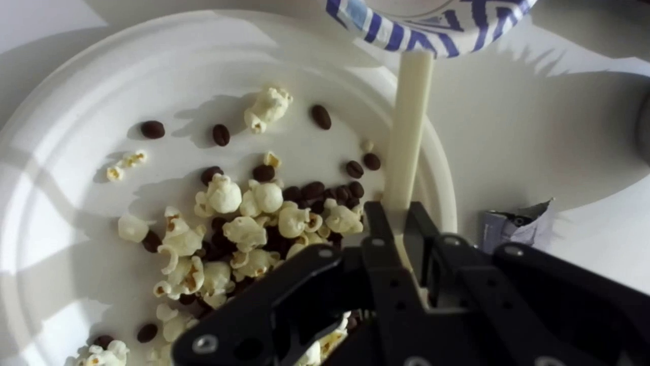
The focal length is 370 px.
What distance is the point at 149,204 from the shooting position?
17.2 cm

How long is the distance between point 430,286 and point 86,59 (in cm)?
15.3

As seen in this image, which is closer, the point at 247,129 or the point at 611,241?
the point at 247,129

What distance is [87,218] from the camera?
160 millimetres

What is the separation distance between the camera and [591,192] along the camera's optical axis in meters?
0.264

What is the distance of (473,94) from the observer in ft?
0.732

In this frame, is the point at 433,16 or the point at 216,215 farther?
the point at 433,16

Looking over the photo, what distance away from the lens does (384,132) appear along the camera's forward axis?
0.196 meters

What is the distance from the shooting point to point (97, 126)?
0.150 m

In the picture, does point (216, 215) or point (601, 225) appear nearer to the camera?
point (216, 215)

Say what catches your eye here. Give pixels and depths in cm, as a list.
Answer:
- bowl (447, 188): 20.4 cm
- torn wrapper (518, 226): 21.6 cm
- spoon (411, 112): 13.7 cm

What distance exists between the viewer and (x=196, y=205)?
0.168 m

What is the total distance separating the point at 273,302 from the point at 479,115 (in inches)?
7.17

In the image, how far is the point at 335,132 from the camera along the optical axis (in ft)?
0.644

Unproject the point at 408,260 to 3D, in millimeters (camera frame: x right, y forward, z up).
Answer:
(36, 164, -33)

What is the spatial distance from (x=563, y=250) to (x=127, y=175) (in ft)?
0.913

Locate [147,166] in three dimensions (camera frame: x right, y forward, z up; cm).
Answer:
(-8.2, 16.9, 0.8)

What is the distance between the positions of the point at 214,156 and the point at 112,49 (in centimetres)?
5.9
